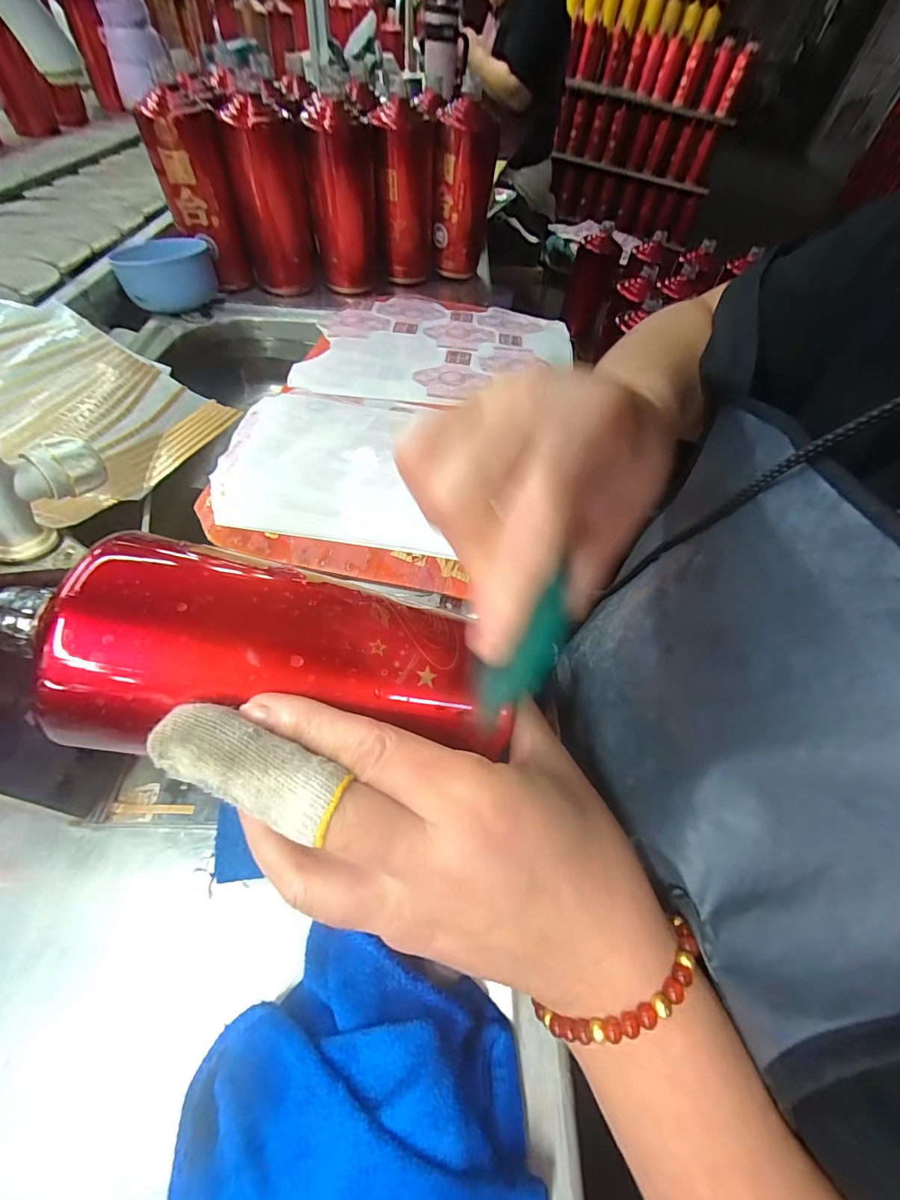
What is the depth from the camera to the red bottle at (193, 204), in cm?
50.9
